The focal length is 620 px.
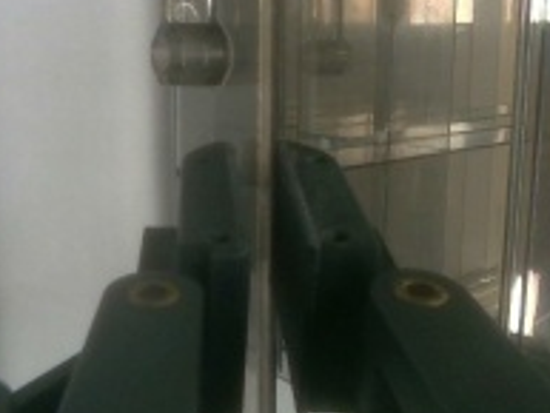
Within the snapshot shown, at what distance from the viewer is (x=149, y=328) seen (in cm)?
6.5

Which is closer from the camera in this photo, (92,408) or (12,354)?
(92,408)

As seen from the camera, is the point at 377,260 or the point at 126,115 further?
the point at 126,115

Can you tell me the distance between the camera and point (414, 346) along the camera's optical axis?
2.61 inches

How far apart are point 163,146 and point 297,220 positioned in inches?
4.84

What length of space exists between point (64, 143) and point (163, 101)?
0.122ft

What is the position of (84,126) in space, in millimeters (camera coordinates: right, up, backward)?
(-57, 24, -179)

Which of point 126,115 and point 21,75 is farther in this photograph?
point 126,115

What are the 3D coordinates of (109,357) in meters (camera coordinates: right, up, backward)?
(-0.016, -0.015, -0.061)

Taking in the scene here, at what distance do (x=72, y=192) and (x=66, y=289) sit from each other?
3.0 cm

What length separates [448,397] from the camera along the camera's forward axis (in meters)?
0.059

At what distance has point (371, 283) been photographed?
77mm

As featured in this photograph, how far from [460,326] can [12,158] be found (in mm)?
136

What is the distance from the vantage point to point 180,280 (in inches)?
2.91

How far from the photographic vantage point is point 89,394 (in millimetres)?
56

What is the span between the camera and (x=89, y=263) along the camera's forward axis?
0.189 meters

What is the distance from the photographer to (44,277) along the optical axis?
0.179 m
